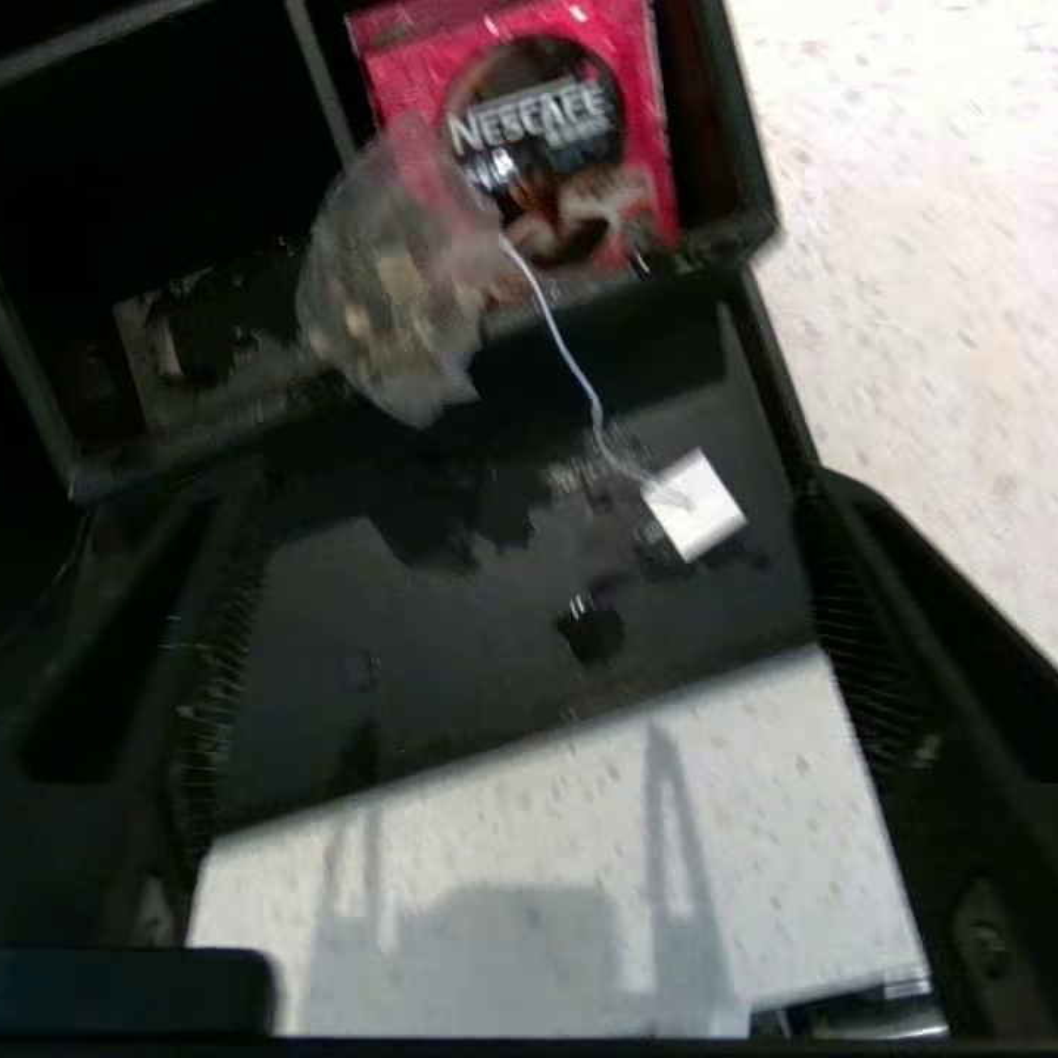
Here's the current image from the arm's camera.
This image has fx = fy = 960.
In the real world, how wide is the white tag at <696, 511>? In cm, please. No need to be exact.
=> Probably around 2 cm.
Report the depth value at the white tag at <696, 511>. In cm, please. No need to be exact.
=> About 25 cm.
